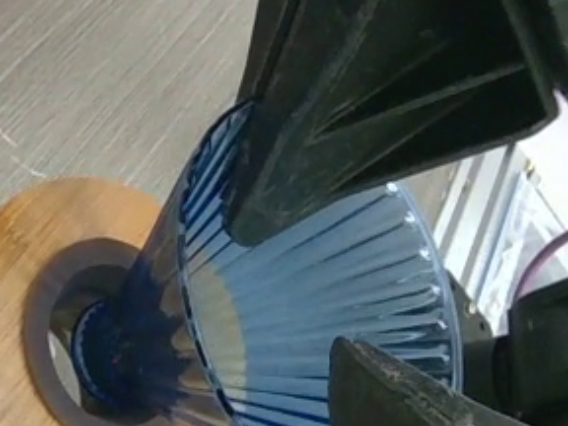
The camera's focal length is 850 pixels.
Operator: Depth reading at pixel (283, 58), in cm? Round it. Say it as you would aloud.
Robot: Nineteen centimetres
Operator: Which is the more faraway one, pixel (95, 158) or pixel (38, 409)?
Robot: Pixel (95, 158)
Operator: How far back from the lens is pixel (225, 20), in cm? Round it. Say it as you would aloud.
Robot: Fifty-six centimetres
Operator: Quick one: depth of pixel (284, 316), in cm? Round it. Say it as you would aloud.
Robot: Twenty-three centimetres
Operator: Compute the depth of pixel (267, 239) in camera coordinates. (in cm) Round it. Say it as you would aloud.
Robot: Twenty-two centimetres
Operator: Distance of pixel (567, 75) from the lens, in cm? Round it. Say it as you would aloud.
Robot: Nineteen centimetres
